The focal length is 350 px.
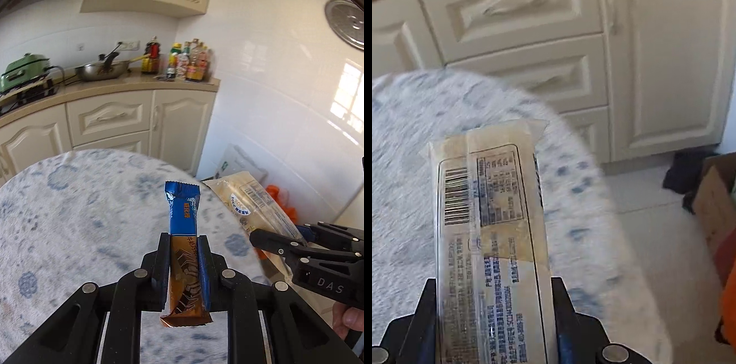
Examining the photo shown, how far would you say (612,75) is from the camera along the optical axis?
2.867ft

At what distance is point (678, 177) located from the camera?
107.5cm

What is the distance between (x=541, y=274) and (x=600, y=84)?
842mm

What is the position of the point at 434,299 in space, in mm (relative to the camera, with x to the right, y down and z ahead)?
(-35, 35, 98)

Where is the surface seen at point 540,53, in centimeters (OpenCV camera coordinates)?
(-2.4, -30.4, 79.8)

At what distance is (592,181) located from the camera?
0.799 ft

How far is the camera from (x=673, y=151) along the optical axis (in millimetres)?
1122

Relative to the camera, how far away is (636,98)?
936 millimetres

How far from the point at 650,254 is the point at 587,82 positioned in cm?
49.8

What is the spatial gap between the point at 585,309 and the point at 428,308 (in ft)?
0.35

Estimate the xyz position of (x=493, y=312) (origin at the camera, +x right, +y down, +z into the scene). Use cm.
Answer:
(-1.6, 3.7, 9.5)

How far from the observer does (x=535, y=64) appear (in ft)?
2.69

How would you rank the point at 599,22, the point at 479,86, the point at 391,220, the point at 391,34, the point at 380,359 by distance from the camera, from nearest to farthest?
the point at 380,359 < the point at 391,220 < the point at 479,86 < the point at 391,34 < the point at 599,22

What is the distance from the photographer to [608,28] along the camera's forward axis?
30.49 inches

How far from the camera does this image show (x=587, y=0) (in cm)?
71.5

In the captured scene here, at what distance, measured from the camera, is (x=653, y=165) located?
45.51 inches

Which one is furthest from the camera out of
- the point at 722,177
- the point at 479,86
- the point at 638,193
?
the point at 638,193

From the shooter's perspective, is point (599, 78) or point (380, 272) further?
point (599, 78)

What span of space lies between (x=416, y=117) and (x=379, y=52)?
1.723 feet

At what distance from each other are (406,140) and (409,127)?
2.1 centimetres

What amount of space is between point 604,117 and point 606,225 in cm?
78.8

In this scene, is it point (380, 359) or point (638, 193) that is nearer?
point (380, 359)

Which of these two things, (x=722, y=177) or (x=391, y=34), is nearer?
(x=391, y=34)
